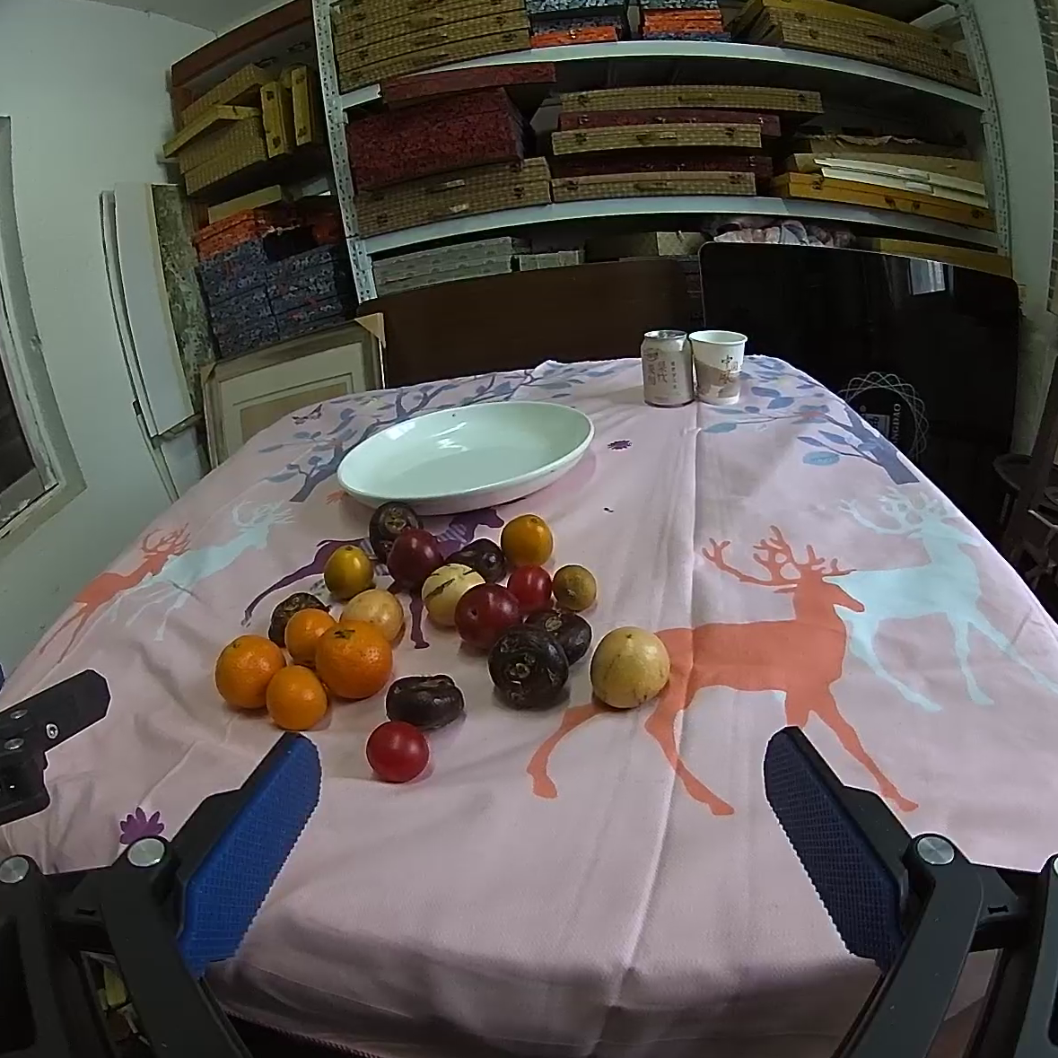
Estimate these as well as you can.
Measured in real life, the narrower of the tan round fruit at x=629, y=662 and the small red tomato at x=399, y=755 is the small red tomato.
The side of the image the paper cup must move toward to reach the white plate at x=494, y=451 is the left.
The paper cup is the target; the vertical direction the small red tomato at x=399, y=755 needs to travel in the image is up.
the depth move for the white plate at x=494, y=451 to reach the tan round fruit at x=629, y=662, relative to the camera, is closer
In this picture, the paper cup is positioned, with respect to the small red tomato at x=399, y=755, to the right.
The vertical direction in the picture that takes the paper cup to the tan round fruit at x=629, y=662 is down.
